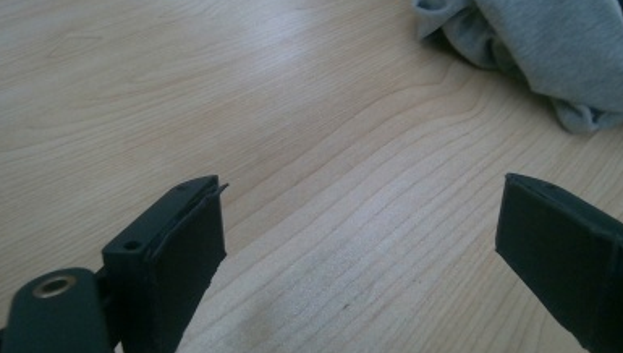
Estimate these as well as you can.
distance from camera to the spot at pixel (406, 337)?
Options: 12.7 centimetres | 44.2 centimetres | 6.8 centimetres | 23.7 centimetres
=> 12.7 centimetres
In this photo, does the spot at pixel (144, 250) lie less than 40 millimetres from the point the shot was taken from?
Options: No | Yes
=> No
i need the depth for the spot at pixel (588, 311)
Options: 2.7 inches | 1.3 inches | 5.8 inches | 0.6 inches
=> 2.7 inches
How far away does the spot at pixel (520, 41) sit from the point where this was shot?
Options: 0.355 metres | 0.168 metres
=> 0.168 metres
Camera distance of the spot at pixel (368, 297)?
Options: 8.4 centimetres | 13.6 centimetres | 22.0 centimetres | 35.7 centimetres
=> 13.6 centimetres
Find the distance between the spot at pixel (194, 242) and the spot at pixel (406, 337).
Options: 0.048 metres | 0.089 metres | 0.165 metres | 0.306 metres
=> 0.089 metres
